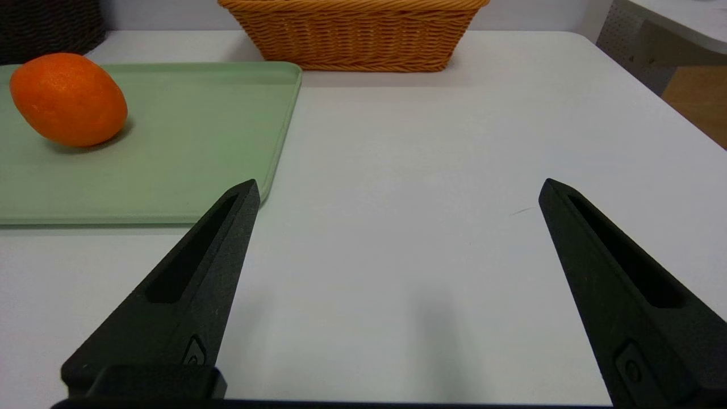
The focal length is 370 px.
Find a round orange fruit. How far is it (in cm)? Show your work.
Location: (69, 99)
Edge pixels: (33, 128), (106, 71)
Apparent size = sqrt((106 - 33)**2 + (128 - 71)**2) = 93 px
Actual size ~ 7.2 cm
Depth = focal length * actual size / apparent size = 370 * 7.2 / 93 = 28.6 cm
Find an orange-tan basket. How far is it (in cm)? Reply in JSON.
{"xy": [352, 34], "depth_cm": 40.8}
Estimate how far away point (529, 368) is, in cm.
18.6
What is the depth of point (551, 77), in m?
0.44
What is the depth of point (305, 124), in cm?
36.2
